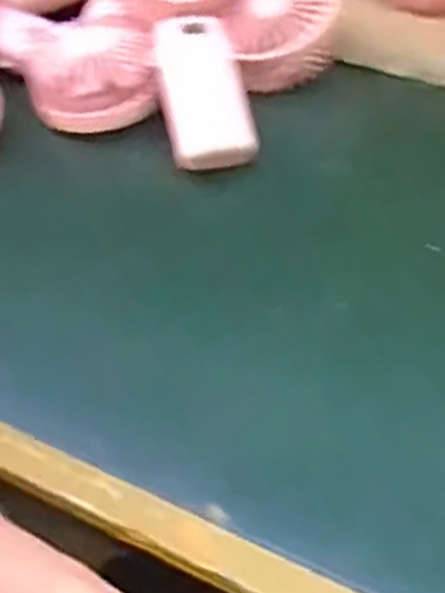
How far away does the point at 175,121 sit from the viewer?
46.3 cm

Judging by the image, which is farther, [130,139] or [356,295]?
[130,139]

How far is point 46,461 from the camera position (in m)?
0.35

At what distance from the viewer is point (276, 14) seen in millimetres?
495

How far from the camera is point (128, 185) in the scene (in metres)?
0.50

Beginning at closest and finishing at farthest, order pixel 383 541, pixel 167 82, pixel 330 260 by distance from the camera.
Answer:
pixel 383 541, pixel 330 260, pixel 167 82

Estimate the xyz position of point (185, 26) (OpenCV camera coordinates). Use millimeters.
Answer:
(-22, -161, 467)

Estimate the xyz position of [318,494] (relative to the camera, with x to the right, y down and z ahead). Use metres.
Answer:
(0.043, 0.089, 0.360)

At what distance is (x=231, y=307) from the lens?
44.6cm

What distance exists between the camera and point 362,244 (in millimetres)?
425

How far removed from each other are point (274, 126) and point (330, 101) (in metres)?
0.05

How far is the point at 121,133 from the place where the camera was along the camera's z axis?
0.50 m

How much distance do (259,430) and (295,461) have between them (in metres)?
0.03

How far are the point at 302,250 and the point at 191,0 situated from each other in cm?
16.8

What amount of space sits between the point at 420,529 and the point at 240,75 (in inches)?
11.38

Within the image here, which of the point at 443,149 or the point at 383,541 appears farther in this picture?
the point at 443,149

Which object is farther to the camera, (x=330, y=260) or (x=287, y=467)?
(x=330, y=260)

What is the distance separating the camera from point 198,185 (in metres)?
0.47

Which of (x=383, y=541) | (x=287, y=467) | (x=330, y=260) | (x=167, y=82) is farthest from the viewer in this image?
(x=167, y=82)

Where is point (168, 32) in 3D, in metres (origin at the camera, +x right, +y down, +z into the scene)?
(-0.032, -0.156, 0.466)

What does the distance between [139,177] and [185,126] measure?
2.09 inches

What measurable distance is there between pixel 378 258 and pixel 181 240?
0.404 ft

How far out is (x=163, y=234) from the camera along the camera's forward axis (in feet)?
1.59
